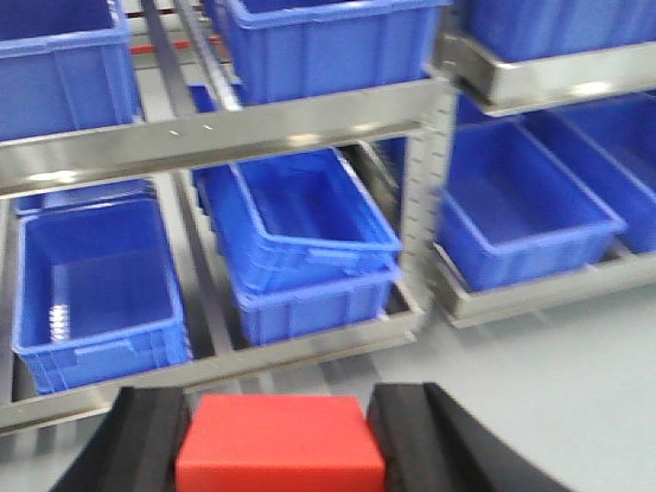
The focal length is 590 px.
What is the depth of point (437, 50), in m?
1.211
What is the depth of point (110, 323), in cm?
135.7
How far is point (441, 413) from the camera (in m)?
0.103
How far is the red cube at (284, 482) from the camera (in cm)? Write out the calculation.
Actual size ~ 3.3 cm
Edge pixels: (177, 482), (383, 482)
Size in the image = 383 - 177 = 206 px
Distance from the camera = focal length * actual size / size in the image = 590 * 3.3 / 206 = 9.5 cm
